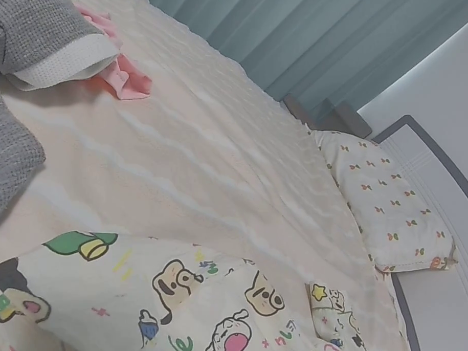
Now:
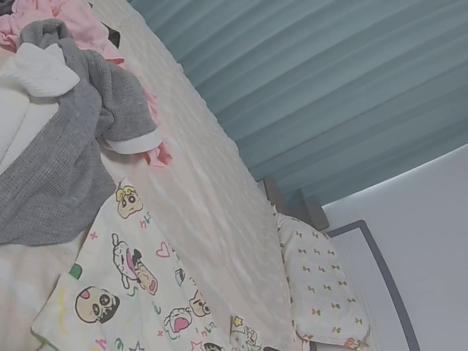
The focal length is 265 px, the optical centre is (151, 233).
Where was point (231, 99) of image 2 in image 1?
[217, 19]
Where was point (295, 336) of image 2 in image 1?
[376, 273]
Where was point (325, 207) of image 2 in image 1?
[361, 112]
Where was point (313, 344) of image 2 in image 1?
[395, 276]
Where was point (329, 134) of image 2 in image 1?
[339, 27]
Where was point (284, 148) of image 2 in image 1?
[295, 56]
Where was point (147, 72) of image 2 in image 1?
[94, 3]
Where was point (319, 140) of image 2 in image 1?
[331, 36]
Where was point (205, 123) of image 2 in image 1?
[193, 46]
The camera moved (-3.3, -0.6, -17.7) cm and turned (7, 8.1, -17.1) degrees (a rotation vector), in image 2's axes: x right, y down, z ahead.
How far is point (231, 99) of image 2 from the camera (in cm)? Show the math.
In image 1: (217, 19)
Lens distortion: too large to triangulate
Estimated depth ≈ 131.5 cm
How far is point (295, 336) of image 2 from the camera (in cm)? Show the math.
In image 1: (376, 273)
Lens distortion: too large to triangulate
Estimated depth ≈ 84.7 cm
